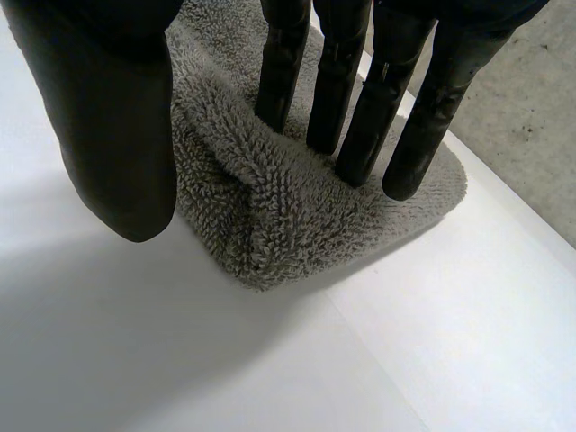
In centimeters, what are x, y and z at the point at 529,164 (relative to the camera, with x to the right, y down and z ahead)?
(37.9, -7.6, 54.4)

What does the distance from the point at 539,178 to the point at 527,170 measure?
0.02 m

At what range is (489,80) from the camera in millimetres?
556

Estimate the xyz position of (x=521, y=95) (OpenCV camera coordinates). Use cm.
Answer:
(36.1, -17.9, 53.5)

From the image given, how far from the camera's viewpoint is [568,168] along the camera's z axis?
516 mm

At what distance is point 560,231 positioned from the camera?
0.54 metres

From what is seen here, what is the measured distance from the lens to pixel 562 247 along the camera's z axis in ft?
1.59

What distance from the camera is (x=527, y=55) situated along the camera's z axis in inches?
20.50

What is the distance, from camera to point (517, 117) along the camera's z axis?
1.781ft

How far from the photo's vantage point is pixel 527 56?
521mm

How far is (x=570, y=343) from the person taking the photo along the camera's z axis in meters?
0.25

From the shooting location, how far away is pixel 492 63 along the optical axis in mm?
548

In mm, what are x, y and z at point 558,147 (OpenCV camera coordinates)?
(404, -97, 519)
